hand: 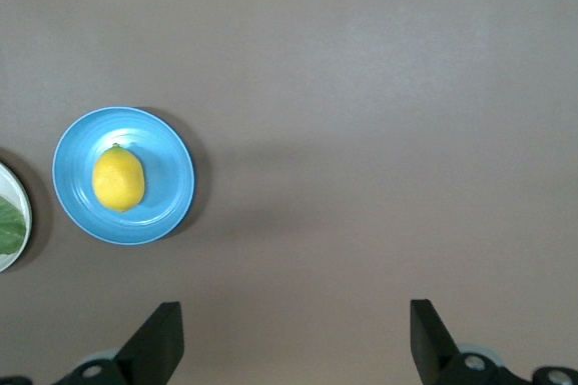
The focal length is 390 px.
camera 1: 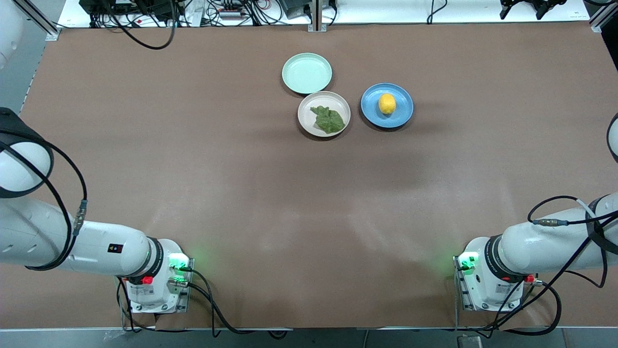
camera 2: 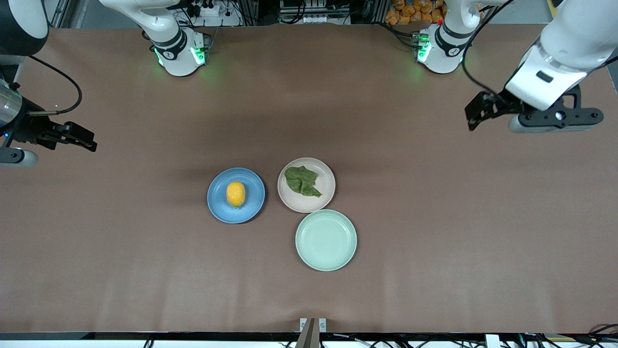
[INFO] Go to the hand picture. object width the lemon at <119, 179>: 7.6 centimeters.
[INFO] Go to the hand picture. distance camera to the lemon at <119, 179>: 50.4 centimeters.
